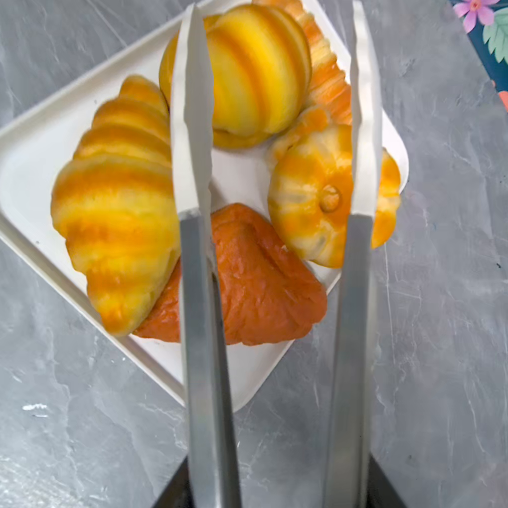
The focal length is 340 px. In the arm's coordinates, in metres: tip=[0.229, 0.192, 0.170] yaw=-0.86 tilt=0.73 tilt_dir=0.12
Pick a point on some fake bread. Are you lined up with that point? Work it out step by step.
Fake bread: pixel (132, 211)
Where the gripper would land if lowered straight down: (171, 377)
Error right in the picture ≈ -0.033 m
Error up in the picture ≈ 0.087 m
Picture right, in the arm's axes = (cos(yaw), sin(yaw)) = (cos(-0.86), sin(-0.86)) = (0.652, -0.758)
Picture up, in the arm's axes = (-sin(yaw), cos(yaw)) = (0.758, 0.652)
Move = error right × picture right + error up × picture up = -0.033 × (0.652, -0.758) + 0.087 × (0.758, 0.652) = (0.044, 0.082) m
New position = tip + move = (0.229, 0.192) + (0.044, 0.082) = (0.273, 0.274) m
Distance to move = √(0.044² + 0.082²) = 0.093 m
Lined up (within 0.02 m)? 0.093 ≥ 0.02, so no
